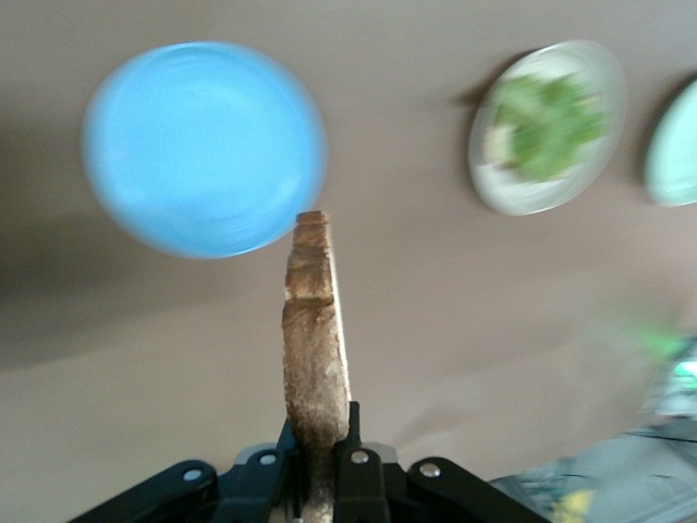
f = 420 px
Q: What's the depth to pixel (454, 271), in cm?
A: Somewhere near 58.3 cm.
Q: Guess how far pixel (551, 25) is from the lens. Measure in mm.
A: Pixel (551, 25) sits about 469 mm away.
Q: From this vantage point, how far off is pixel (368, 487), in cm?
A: Estimated at 9.9 cm.
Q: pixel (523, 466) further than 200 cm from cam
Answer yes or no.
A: No
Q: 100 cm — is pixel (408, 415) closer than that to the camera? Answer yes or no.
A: Yes
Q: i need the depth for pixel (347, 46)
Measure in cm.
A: It's about 41.0 cm away.
